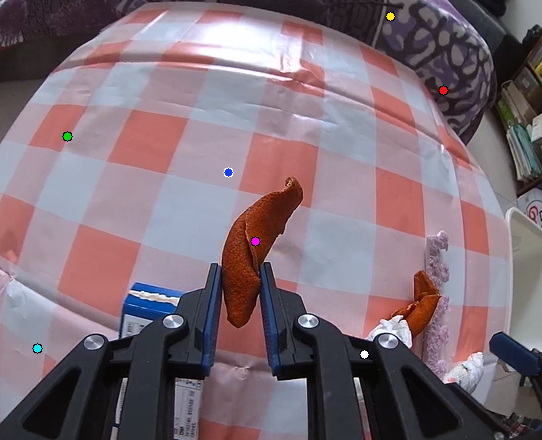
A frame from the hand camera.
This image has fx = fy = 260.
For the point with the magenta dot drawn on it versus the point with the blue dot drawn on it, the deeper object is the point with the blue dot drawn on it.
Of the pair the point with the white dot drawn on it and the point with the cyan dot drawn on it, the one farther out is the point with the cyan dot drawn on it.
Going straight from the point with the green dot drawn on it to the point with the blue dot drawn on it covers 161 mm.
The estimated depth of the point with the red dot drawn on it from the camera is 342 mm.
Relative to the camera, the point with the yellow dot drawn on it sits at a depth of 283 mm.
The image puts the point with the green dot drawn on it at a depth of 176 mm.
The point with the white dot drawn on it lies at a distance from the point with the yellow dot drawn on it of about 445 mm.
